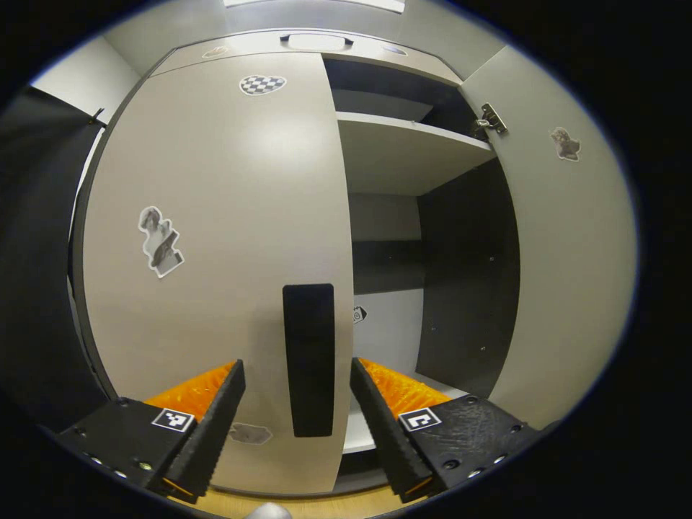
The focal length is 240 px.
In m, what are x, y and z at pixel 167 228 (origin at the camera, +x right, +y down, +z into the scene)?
(-0.134, -0.028, 0.136)

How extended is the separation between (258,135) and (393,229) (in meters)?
0.375

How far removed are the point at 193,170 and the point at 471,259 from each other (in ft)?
1.295

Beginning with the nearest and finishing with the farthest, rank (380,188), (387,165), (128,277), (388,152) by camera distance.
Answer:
(128,277) < (388,152) < (387,165) < (380,188)

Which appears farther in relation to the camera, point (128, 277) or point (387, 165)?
point (387, 165)

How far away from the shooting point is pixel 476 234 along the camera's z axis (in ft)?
1.077

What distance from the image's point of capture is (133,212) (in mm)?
126

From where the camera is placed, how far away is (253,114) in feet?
0.520

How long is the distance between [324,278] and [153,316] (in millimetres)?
143

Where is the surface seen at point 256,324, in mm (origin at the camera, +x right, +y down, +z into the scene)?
(-63, 54, 153)

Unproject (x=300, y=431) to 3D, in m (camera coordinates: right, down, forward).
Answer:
(-0.027, 0.152, 0.130)

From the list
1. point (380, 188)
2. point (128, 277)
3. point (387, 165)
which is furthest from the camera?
point (380, 188)

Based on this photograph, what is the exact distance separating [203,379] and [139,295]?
0.324ft

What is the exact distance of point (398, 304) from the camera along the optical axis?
0.489m

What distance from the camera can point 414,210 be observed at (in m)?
0.502

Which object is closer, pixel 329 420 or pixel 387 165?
pixel 329 420

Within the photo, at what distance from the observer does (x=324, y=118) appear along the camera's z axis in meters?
0.175

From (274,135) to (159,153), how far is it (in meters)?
0.107

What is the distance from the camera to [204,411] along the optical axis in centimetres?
6.7

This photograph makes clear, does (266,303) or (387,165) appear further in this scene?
(387,165)

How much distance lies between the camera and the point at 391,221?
1.603 feet

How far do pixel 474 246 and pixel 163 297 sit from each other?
0.406 m

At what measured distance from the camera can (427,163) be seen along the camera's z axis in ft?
1.025
